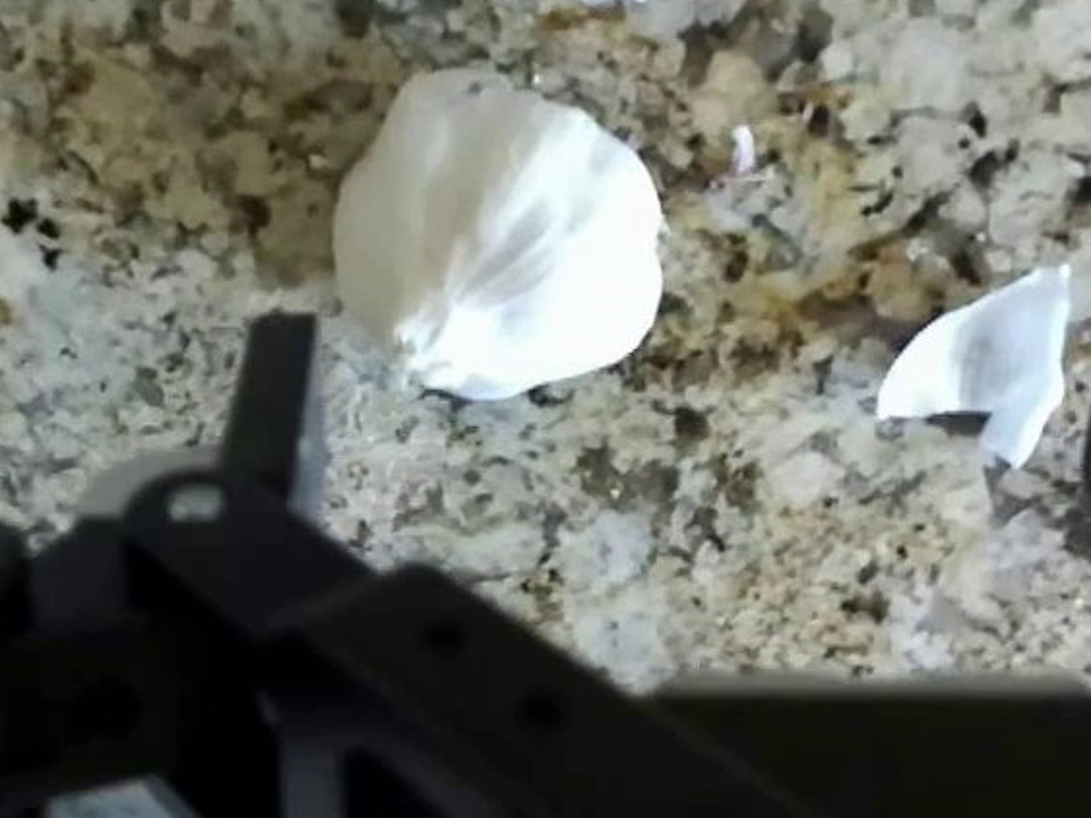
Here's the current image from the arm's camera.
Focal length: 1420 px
Input: To stop the papery garlic flake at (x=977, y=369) from being pushed sideways into the white garlic bulb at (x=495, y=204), which side of the papery garlic flake should a stopper go on, right or left, as the camera sees it?
(a) right (b) left
Output: b
Input: Which side of the white garlic bulb would I tap, right or left as seen in the image, to move it closer to the papery garlic flake?
(a) right (b) left
Output: b
Input: Which of the white garlic bulb or the papery garlic flake leaves more empty space between itself and the bottom of the image?
(a) the papery garlic flake (b) the white garlic bulb
Output: b
